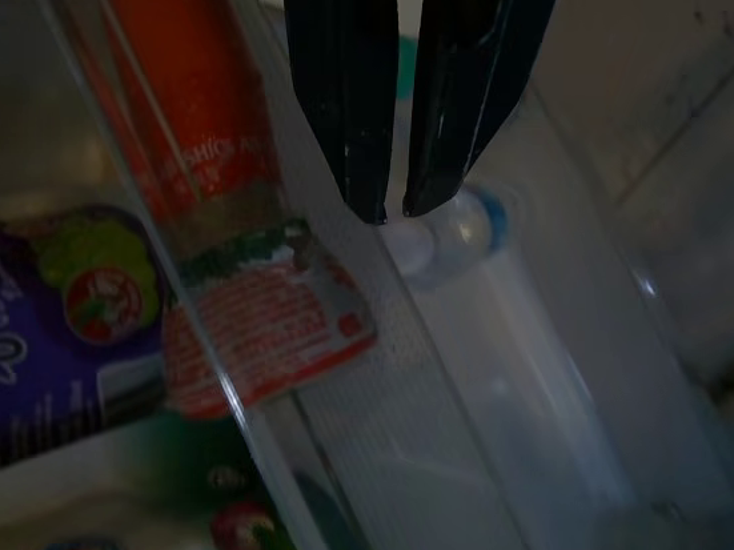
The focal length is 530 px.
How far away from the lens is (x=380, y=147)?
3.24 inches

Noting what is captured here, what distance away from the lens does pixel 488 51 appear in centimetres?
6.9

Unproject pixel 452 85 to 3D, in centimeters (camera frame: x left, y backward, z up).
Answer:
(-1.2, -7.3, 2.6)

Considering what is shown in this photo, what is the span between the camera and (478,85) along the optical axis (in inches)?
2.90

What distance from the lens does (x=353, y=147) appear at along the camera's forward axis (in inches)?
3.21

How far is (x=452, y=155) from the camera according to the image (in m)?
0.087

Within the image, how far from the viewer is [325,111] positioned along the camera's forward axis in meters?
0.077

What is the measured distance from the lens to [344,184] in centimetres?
9.0

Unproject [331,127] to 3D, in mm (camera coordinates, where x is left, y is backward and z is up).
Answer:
(5, -79, 22)

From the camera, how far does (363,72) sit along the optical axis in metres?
0.071

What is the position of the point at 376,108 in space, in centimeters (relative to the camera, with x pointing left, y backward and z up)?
(-0.1, -7.6, 2.4)

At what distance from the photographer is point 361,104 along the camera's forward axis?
7.5 cm
